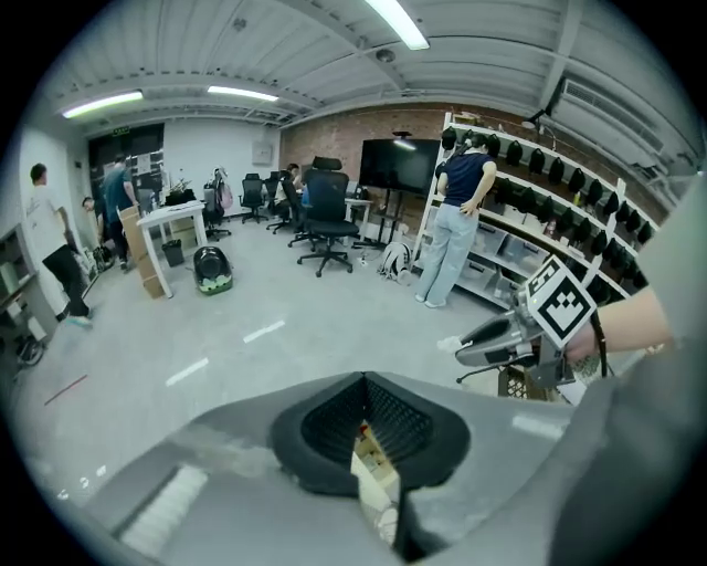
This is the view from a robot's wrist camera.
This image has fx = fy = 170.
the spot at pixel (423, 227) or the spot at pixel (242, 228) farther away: spot at pixel (242, 228)
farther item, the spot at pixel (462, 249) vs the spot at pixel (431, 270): spot at pixel (431, 270)
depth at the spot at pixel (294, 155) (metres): 3.3
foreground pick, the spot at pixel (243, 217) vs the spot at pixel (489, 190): spot at pixel (489, 190)
